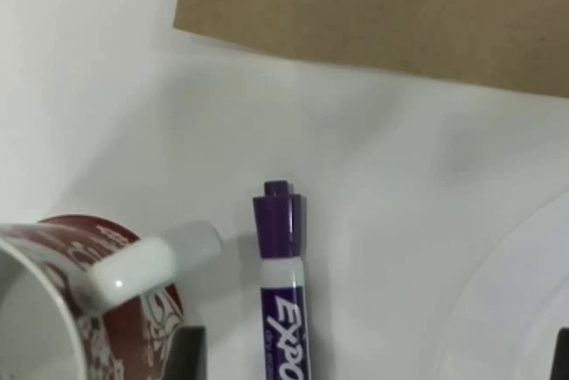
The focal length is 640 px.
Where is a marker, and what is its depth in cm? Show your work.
Position in the image: (286, 338)
Edges: (261, 328), (307, 326)
Apparent size = sqrt((307 - 261)^2 + (328 - 326)^2) = 46 px
Actual size ≈ 1.7 cm
Depth = focal length * actual size / apparent size = 640 * 1.7 / 46 = 23.7 cm
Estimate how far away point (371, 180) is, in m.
0.244
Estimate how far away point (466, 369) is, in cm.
24.5
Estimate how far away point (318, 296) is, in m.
0.252
